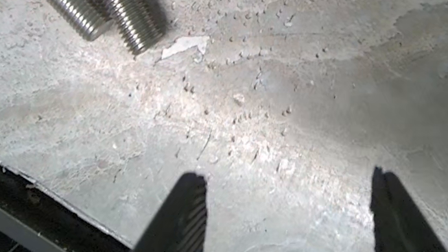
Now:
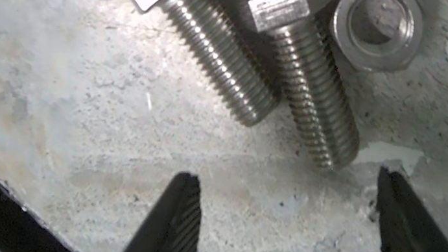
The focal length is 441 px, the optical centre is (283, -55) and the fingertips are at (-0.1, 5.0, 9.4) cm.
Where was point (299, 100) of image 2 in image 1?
[115, 12]
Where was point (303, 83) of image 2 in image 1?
[113, 0]
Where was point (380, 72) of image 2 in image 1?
out of view
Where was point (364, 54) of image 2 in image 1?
out of view
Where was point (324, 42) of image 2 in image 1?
out of view
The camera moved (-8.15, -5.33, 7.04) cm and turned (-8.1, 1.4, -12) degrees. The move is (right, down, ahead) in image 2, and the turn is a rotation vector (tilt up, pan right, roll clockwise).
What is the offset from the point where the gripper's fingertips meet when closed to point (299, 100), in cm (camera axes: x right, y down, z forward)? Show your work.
Match in image 1: (115, 12)
Lens distortion: small
With the camera's turn undone = (115, 12) rotated by (8.1, -1.4, 12) degrees = (100, -88)
Shift in x = 100 - 299 = -199 px
Pixels from centre = 100 - 283 = -183 px
Depth = (focal length * move right - pixels from centre * move ahead) / shift = (441 * (-8.15) - (-183) * 7.04) / (-199) = (-3594.15 - (-1288.32)) / (-199) = -2305.83 / (-199) = 11.6 cm
Right of the camera ~ 0.4 cm
Down from the camera ~ 3.8 cm
From the fingertips = (right, down, depth) - fingertips = (0.4, 3.8, 11.6) - (-0.1, 5.0, 9.4) = (0.5, -1.2, 2.2) cm
Between the fingers? no
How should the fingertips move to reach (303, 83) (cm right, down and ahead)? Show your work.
Match in image 1: (113, 0)
Lens distortion: small
With the camera's turn undone = (113, 0) rotated by (8.1, -1.4, 12) degrees = (100, -100)
Shift in x = 100 - 303 = -203 px
Pixels from centre = 100 - 283 = -183 px
Depth = (focal length * move right - pixels from centre * move ahead) / shift = (441 * (-8.15) - (-183) * 7.04) / (-203) = (-3594.15 - (-1288.32)) / (-203) = -2305.83 / (-203) = 11.4 cm
Right of the camera ~ 0.5 cm
Down from the camera ~ 3.3 cm
From the fingertips = (right, down, depth) - fingertips = (0.5, 3.3, 11.4) - (-0.1, 5.0, 9.4) = (0.6, -1.7, 2.0) cm
Between the fingers? no
